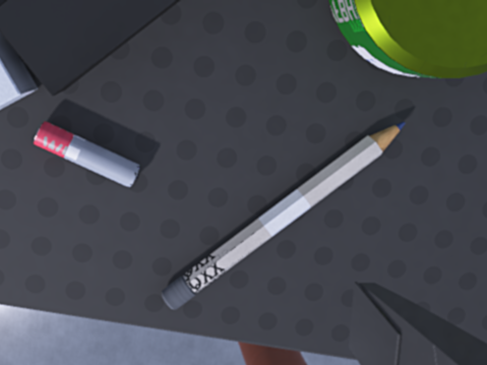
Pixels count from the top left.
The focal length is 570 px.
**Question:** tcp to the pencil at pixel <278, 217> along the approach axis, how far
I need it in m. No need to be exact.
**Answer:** 0.12

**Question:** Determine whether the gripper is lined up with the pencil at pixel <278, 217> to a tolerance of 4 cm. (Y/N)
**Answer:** N.

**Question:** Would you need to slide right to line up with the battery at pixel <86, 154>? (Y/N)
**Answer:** N.

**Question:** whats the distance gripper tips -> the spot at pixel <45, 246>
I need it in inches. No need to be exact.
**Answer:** 5

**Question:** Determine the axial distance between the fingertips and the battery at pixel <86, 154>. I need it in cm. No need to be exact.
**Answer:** 11

